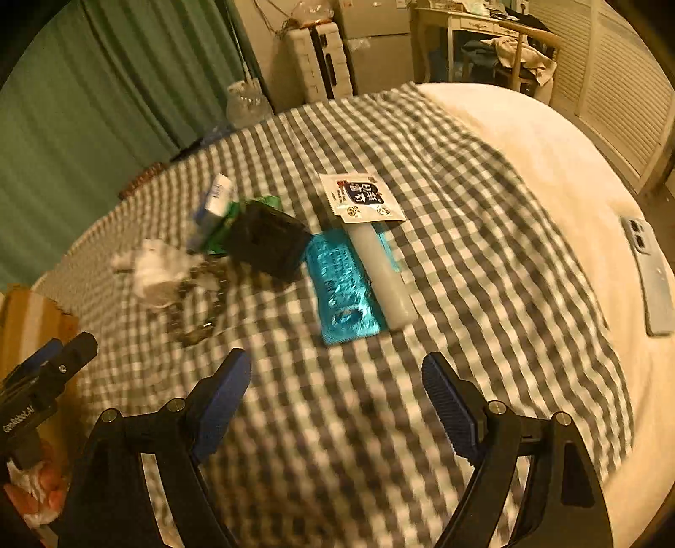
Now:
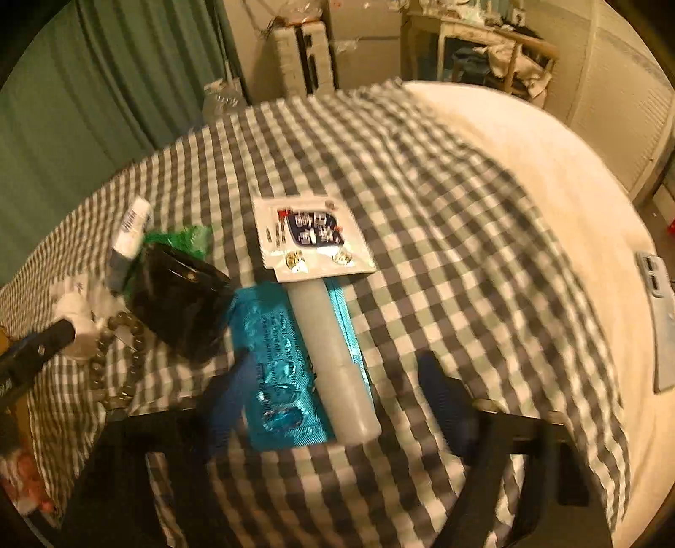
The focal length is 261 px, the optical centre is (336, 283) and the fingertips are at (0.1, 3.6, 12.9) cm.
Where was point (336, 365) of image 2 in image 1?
[385, 274]
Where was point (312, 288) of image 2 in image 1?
[365, 230]
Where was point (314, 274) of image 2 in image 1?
[367, 219]
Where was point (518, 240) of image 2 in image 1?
[506, 200]
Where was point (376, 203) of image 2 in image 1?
[403, 178]
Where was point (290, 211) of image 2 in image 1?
[346, 182]
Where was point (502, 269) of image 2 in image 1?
[494, 218]
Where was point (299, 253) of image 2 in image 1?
[356, 207]
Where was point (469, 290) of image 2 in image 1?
[472, 233]
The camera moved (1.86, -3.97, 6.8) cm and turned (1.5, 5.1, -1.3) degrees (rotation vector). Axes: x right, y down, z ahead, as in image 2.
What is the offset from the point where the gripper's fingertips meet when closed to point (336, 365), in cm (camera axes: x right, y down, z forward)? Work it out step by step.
Same point in image 1: (385, 274)
Lens distortion: small
With the camera's turn undone = (385, 274) rotated by (-1.5, -5.1, 1.3) degrees = (361, 282)
Parallax in y = 282 − 365 = -83 px
Pixels from centre = 282 − 283 = -1 px
Depth = (focal length × move down − pixels from centre × move ahead) / parallax = (261 × (-3.97) − (-1) × 6.8) / (-83) = (-1036.17 − (-6.8)) / (-83) = -1029.37 / (-83) = 12.4 cm
Right of the camera ≈ 0.0 cm
Down from the camera ≈ 4.1 cm
From the fingertips = (right, down, depth) − fingertips = (0.0, 4.1, 12.4) − (0.1, 3.6, 12.9) = (-0.1, 0.5, -0.5) cm
Between the fingers? yes
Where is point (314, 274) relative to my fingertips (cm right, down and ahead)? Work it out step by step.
Same point in image 1: (367, 219)
Lens distortion: small
With the camera's turn undone = (367, 219) rotated by (-1.5, -5.1, 1.3) degrees = (345, 227)
Parallax in y = 227 − 274 = -47 px
Pixels from centre = 227 − 283 = -56 px
Depth = (focal length × move down − pixels from centre × move ahead) / parallax = (261 × (-3.97) − (-56) × 6.8) / (-47) = (-1036.17 − (-380.8)) / (-47) = -655.37 / (-47) = 13.9 cm
Right of the camera = (x − centre x) × depth / focal length = (314 − 336) × 13.9 / 261 = -1.2 cm
Down from the camera = (y − centre y) × depth / focal length = (274 − 283) × 13.9 / 261 = -0.5 cm
From the fingertips = (right, down, depth) − fingertips = (-1.2, -0.5, 13.9) − (0.1, 3.6, 12.9) = (-1.3, -4.1, 1.0) cm
Between the fingers? no
